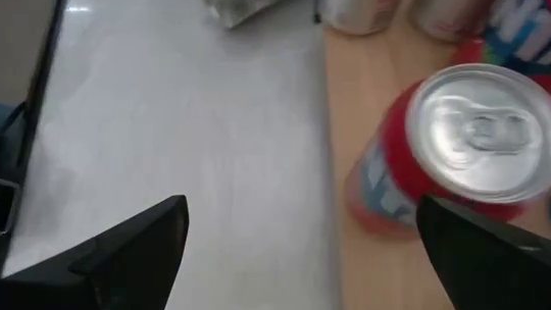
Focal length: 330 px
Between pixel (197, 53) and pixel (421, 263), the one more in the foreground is pixel (421, 263).
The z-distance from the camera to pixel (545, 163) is 11.1 cm.
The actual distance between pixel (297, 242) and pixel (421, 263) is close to 9.4 cm.
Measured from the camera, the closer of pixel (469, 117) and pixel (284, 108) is pixel (469, 117).
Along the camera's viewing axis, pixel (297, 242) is 26.9 cm out.
